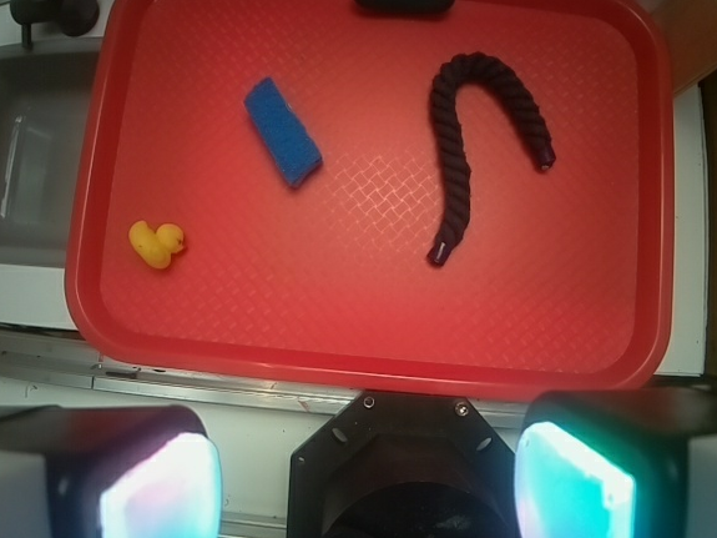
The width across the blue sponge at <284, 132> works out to 2.9 cm.
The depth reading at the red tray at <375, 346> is 28.2 cm.
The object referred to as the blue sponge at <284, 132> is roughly 7.3 cm long.
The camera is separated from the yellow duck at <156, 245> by 26.6 cm.
